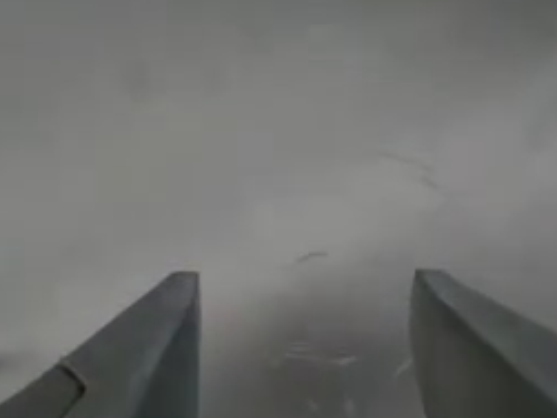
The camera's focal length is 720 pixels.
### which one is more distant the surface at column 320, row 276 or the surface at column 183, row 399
The surface at column 320, row 276.

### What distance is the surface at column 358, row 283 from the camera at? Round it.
0.29 metres.

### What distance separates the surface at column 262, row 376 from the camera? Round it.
0.29 metres.

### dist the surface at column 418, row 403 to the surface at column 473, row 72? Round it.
0.14 metres.

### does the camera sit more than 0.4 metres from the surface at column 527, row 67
No.

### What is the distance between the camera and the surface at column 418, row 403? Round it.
0.29 metres.

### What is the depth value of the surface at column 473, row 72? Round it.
0.30 metres.

